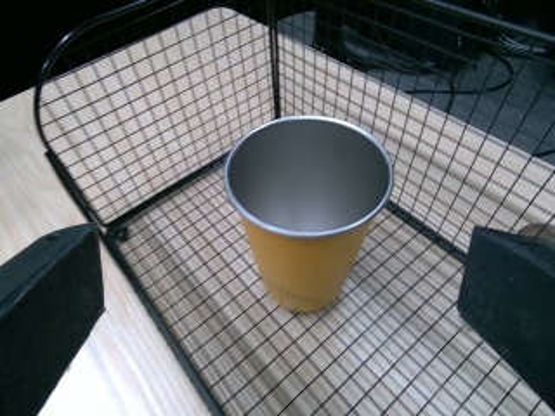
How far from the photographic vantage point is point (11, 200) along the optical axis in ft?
1.152

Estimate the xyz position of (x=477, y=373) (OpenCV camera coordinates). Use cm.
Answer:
(12.3, 10.2, 24.4)

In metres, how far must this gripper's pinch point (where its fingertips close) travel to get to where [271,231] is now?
0.061

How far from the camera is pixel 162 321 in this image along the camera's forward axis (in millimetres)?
263

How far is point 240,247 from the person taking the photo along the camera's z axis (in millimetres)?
312

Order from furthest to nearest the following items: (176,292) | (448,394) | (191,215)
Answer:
1. (191,215)
2. (176,292)
3. (448,394)

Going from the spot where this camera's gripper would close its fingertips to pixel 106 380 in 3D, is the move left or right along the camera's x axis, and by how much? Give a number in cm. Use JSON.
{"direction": "left", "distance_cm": 11.4}

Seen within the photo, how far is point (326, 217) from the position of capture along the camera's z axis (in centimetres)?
27.6

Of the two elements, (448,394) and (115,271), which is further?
(115,271)

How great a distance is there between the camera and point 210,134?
15.79 inches

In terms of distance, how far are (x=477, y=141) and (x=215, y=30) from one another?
15.04 inches

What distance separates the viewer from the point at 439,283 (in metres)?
0.284

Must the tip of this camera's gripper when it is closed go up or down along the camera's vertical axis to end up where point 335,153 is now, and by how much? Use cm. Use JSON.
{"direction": "up", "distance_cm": 4.0}

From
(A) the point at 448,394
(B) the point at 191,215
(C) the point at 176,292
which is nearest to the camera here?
(A) the point at 448,394

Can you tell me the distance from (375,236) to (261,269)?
0.117 meters

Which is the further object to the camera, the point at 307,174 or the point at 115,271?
the point at 115,271

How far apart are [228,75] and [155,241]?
0.255m

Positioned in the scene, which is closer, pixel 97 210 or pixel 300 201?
pixel 300 201

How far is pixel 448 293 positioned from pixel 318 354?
103 millimetres

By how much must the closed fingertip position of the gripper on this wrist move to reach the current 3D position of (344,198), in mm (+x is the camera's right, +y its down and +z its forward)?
(45, -13, 143)

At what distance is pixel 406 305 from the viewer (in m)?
0.273

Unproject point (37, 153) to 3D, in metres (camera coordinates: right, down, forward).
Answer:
(-0.267, -0.061, 0.395)

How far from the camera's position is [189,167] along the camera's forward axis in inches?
14.06

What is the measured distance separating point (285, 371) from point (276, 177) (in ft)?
0.419

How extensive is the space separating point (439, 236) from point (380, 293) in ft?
0.222

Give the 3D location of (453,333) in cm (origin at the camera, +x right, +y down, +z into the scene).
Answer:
(11.5, 8.3, 26.0)

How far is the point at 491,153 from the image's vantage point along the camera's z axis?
14.35 inches
